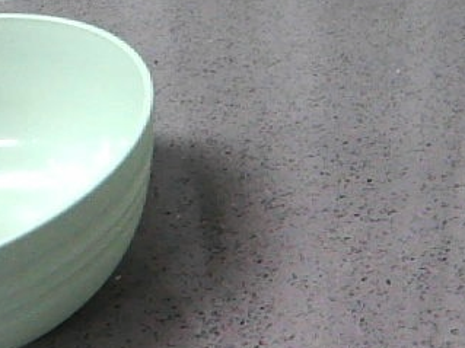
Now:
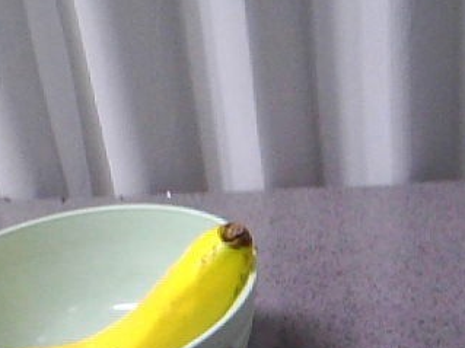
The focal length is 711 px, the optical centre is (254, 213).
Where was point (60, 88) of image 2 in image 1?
out of view
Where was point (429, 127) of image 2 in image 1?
out of view
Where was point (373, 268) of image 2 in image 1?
[291, 83]
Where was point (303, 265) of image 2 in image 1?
[211, 82]
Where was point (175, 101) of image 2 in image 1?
out of view
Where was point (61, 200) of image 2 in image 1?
out of view
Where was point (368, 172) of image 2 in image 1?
out of view
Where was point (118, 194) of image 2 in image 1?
out of view
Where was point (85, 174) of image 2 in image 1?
out of view
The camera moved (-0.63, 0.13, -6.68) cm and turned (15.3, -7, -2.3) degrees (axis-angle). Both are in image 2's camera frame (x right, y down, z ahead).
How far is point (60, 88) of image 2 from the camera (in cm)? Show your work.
In image 1: out of view, so can't triangulate
Depth ≈ 74.0 cm
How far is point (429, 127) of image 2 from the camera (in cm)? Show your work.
In image 1: out of view, so can't triangulate
Depth ≈ 68.9 cm
